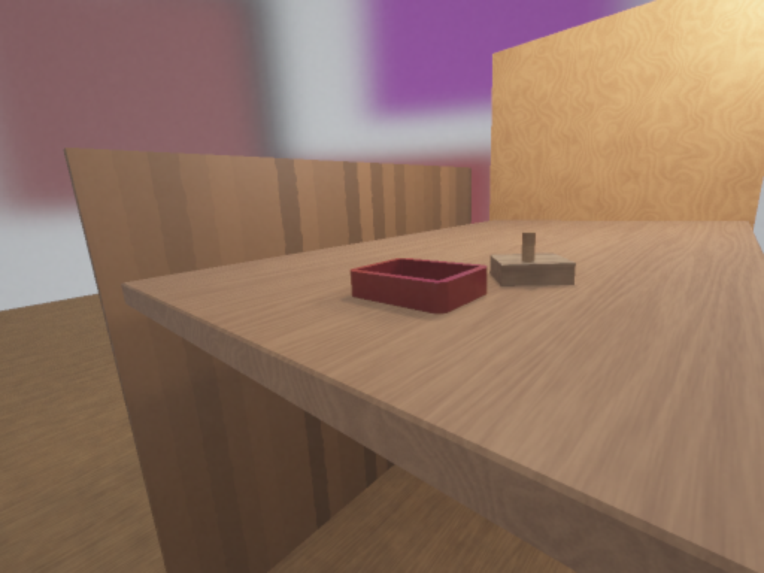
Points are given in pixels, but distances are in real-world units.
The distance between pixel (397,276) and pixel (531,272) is 13.8 centimeters.
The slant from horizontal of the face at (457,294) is 90°.
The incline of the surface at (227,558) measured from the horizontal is 90°.
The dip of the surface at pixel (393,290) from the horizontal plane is 90°.
